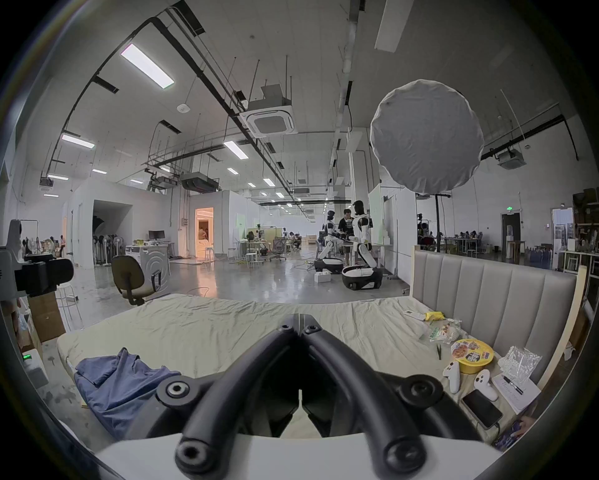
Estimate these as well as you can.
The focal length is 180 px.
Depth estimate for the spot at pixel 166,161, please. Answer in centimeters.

Close to 477.2 centimeters.

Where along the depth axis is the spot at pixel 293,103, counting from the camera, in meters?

About 4.653 meters from the camera.

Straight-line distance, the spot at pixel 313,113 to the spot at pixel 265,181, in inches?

Estimated: 149.6 inches.

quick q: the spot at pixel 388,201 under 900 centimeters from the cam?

Yes

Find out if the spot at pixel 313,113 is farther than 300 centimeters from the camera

Yes

